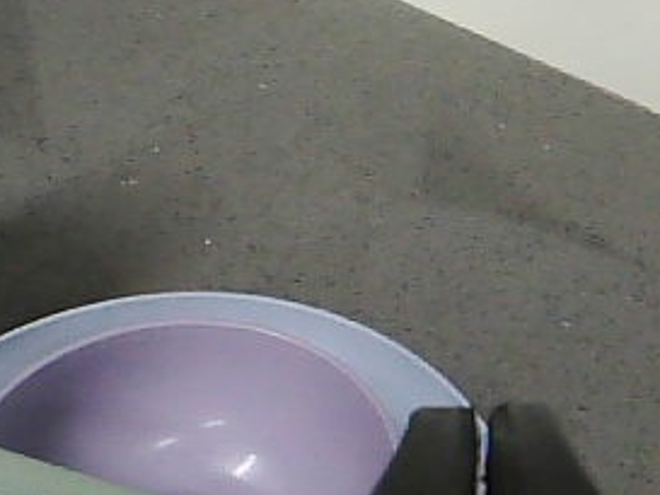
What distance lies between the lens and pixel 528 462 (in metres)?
0.103

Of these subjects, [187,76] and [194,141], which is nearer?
[194,141]

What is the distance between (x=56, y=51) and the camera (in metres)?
0.693

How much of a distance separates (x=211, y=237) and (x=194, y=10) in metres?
0.225

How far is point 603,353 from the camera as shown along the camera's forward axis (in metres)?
0.524

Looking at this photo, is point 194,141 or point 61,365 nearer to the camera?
point 61,365

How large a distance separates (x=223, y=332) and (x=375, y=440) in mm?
70

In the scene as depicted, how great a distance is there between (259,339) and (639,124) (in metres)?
0.332

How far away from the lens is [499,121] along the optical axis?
669 mm

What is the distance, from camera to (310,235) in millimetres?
577

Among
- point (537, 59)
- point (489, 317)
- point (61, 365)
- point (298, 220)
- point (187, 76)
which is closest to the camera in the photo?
point (61, 365)

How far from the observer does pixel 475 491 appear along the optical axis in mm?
99

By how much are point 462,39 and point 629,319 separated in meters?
0.265

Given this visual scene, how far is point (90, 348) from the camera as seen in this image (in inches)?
16.79

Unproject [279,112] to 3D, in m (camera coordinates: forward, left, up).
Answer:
(0.661, 0.027, 0.074)

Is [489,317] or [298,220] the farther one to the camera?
[298,220]

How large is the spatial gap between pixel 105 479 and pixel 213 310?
0.085 m

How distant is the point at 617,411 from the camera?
0.496 meters

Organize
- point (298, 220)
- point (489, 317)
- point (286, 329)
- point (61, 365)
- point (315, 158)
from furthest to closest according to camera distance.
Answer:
point (315, 158)
point (298, 220)
point (489, 317)
point (286, 329)
point (61, 365)

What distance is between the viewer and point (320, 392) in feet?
1.413

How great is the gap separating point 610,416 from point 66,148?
0.985 feet

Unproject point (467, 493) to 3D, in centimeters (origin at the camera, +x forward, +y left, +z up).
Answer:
(9.8, -1.1, -2.0)

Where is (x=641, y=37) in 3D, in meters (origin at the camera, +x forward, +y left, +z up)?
(0.677, -0.180, 0.122)
